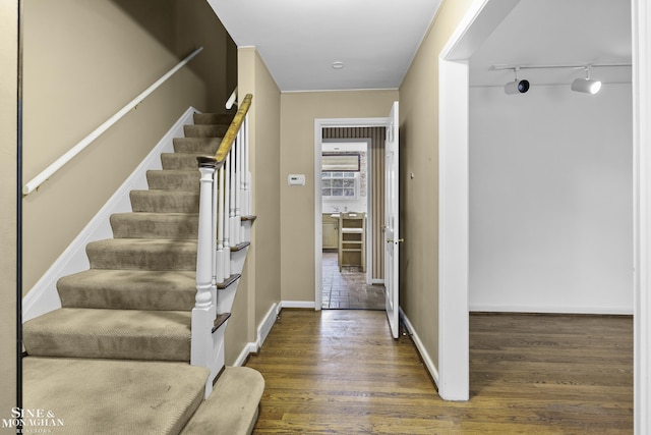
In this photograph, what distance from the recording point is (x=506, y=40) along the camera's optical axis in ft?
8.33

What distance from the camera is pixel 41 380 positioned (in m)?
1.46

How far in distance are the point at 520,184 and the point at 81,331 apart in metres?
3.82

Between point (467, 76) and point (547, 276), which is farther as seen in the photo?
point (547, 276)

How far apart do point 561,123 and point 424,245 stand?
228 cm

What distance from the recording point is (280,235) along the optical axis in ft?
12.2

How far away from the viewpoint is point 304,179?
12.1ft

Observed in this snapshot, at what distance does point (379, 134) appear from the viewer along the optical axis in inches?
196

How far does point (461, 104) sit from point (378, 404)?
177 cm

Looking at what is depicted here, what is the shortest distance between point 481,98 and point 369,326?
8.39 feet

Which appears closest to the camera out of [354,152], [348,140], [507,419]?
[507,419]

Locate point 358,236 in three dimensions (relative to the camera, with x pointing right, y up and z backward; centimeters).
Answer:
(59, -34, -606)

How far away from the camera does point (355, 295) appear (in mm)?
4309

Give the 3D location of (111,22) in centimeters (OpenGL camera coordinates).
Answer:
(-158, 144, -252)

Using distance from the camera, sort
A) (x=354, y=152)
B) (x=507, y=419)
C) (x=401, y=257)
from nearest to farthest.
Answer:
(x=507, y=419) < (x=401, y=257) < (x=354, y=152)

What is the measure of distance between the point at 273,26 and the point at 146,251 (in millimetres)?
1734

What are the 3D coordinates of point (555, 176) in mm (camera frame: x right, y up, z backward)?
(2361, 417, -3492)

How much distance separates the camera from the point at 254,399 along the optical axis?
1743mm

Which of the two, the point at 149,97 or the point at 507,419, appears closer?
the point at 507,419

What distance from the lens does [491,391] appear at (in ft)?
6.82

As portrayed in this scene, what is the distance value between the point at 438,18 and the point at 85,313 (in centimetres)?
271

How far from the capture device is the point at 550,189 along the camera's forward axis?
3506 millimetres
